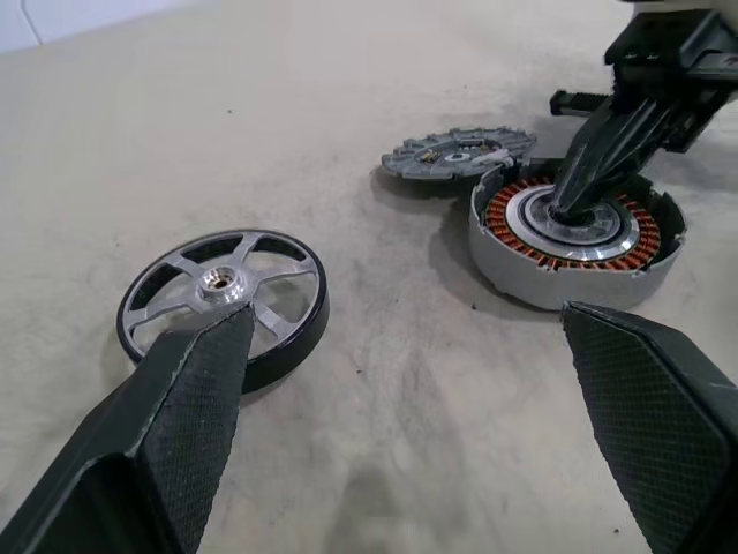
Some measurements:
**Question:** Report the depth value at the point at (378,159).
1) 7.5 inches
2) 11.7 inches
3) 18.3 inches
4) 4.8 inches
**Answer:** 2

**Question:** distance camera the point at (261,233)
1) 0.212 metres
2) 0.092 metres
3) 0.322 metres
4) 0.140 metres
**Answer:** 1

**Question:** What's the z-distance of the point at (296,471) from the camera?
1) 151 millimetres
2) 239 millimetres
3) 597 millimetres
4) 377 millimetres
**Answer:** 1

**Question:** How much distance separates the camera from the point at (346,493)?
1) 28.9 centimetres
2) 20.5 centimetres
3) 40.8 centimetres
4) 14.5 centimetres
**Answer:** 4

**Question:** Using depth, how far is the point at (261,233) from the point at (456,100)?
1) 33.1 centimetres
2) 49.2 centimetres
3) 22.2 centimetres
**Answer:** 3

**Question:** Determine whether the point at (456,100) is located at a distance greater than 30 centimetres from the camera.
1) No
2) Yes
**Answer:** 2

